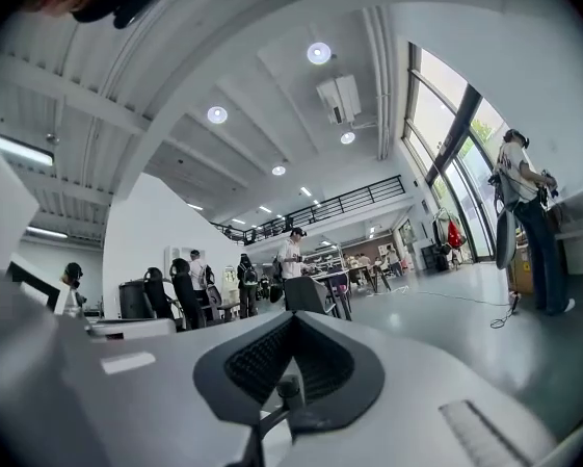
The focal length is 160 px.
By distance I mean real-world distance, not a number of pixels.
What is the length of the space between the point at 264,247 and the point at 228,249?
2.42 meters

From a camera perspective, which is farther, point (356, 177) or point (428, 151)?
point (356, 177)

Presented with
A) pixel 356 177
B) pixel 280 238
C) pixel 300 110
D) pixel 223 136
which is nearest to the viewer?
pixel 300 110

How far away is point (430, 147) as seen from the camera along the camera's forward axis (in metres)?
2.93

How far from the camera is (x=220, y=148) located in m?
5.55

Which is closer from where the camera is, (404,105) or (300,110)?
(404,105)

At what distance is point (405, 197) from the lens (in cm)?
473.1

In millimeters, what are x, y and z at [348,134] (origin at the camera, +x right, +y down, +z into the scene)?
(1847, -3229, 4449)

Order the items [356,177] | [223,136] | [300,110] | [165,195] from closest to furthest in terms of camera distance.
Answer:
[165,195]
[300,110]
[223,136]
[356,177]

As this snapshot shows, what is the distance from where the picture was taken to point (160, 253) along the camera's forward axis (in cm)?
282.0

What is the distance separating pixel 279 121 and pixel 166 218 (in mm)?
4714

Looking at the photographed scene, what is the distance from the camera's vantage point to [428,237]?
4132 mm

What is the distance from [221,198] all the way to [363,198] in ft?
23.73

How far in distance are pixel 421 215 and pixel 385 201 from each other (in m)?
1.36

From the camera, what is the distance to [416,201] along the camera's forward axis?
4394mm

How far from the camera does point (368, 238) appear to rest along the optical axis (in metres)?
6.29

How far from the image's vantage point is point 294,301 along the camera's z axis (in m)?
1.50

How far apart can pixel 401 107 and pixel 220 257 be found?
672.3cm

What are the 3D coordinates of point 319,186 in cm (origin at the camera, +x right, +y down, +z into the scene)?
(122.5, -205.6, 665.4)

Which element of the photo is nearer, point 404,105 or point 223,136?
point 404,105

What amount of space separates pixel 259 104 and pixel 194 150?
3.13 metres

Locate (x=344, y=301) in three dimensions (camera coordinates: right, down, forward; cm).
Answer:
(75.3, 96.5, 206.4)

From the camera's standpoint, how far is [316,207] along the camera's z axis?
257.53 inches
